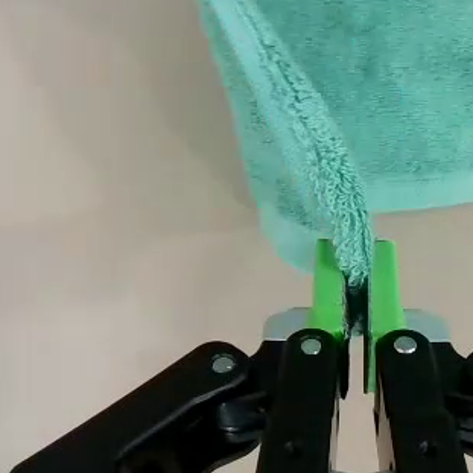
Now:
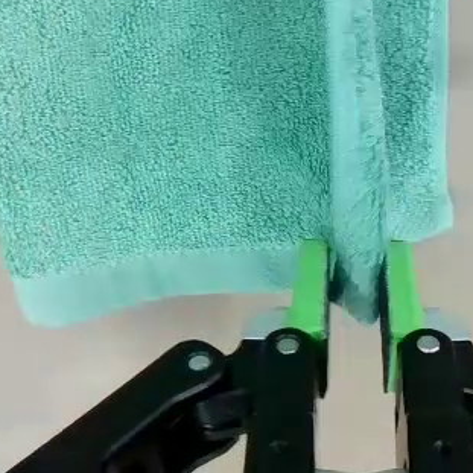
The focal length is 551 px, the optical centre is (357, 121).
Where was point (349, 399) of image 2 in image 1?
out of view
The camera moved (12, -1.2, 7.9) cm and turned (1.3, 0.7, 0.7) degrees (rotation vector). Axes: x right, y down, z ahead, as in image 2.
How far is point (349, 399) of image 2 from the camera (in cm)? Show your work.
In image 1: out of view, so can't triangulate
Depth ≈ 22.3 cm
